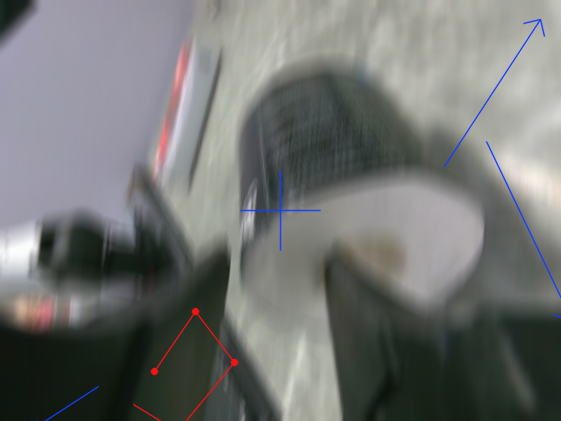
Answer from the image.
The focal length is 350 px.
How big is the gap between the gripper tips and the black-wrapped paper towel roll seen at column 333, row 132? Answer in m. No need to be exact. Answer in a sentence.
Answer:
It measures 0.06m.
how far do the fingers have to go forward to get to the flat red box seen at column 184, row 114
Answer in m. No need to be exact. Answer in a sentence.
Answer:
That'd be 0.32m.
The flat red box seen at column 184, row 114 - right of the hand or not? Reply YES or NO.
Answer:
NO
